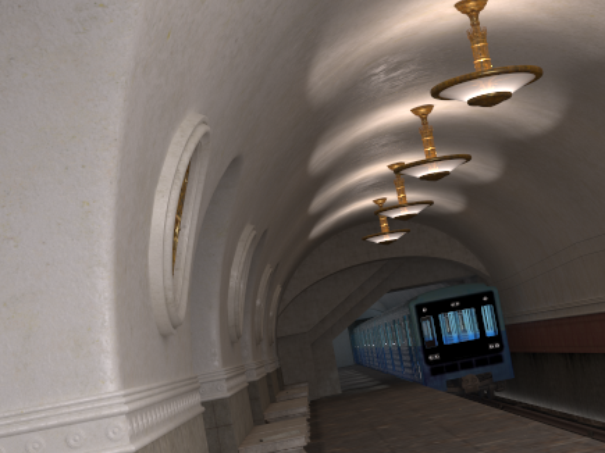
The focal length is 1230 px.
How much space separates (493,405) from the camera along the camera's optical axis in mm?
30055

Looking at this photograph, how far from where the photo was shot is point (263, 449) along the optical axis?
11.1m

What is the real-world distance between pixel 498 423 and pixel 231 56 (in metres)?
8.29

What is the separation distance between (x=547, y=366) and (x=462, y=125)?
10.3 meters

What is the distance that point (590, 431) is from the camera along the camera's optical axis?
1929 cm

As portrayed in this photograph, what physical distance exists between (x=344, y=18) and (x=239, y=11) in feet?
9.33

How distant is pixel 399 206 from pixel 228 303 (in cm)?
796

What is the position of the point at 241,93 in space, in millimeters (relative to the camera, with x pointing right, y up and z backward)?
(-399, 880, -8256)

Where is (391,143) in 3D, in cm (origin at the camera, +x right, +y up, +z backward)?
(131, 121, -1807)

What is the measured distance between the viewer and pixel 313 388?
3116 centimetres

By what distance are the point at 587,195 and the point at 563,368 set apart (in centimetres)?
746

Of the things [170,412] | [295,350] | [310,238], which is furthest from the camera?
[295,350]

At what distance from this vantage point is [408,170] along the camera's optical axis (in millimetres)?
15333

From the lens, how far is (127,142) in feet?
17.2

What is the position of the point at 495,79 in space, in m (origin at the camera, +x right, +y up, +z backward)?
(1.64, 1.25, -10.36)

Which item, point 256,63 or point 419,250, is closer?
point 256,63

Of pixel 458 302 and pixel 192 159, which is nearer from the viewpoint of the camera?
pixel 192 159

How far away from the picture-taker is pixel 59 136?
503 centimetres

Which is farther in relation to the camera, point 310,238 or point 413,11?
point 310,238

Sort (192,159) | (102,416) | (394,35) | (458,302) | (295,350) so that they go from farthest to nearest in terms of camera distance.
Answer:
(295,350), (458,302), (394,35), (192,159), (102,416)

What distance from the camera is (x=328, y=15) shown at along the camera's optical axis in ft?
29.5

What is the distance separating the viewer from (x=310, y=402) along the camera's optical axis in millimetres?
29949

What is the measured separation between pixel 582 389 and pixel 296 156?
37.0 ft
